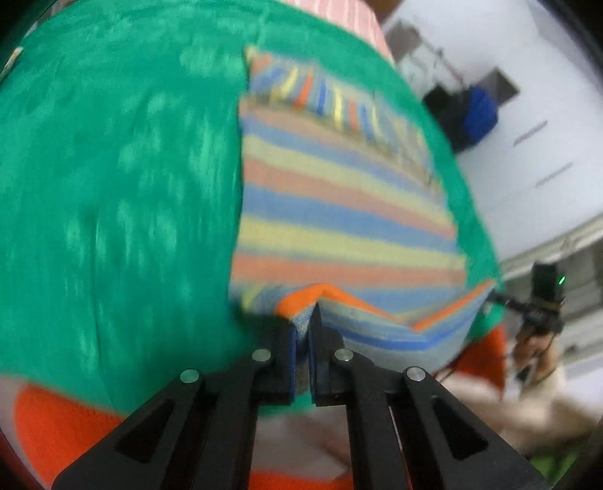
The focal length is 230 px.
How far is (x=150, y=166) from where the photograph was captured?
0.454 feet

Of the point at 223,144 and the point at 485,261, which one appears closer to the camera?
the point at 223,144

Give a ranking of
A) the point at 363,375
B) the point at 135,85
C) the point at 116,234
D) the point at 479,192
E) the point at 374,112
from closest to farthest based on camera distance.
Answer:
the point at 363,375 < the point at 116,234 < the point at 135,85 < the point at 374,112 < the point at 479,192

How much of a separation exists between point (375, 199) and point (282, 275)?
0.15m

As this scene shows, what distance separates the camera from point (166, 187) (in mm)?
141

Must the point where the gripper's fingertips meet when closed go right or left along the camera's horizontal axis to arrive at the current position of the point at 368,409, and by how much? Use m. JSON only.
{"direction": "right", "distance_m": 0.019}

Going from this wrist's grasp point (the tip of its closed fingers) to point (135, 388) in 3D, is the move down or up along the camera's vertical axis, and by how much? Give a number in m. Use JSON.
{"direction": "down", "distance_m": 0.047}

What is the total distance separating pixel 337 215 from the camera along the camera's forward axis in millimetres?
213

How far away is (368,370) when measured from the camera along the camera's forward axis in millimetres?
68

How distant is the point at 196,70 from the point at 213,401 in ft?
0.98

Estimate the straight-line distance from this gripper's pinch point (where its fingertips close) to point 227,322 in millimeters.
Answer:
48

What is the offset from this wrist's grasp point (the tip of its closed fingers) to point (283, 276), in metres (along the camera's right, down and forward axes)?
(-0.012, -0.016, 0.038)

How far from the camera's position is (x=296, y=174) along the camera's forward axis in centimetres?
20.0

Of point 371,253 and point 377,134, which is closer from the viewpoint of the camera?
point 371,253

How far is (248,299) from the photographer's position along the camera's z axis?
14.9 cm

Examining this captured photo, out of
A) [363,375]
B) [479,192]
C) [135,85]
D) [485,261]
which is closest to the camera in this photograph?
[363,375]

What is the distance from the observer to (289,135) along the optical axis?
0.21 metres

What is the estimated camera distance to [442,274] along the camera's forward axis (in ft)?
0.94

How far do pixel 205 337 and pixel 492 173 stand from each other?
2.34m

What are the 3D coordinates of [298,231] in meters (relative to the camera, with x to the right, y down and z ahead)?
(-0.002, -0.015, 0.186)

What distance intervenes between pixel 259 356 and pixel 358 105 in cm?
38.2

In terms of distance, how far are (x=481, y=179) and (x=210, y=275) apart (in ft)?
7.61

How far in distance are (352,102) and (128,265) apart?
0.37 m

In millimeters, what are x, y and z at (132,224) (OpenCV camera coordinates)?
(-109, -17, 122)

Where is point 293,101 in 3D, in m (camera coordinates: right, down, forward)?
(-0.009, -0.173, 0.234)

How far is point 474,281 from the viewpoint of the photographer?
35.8 cm
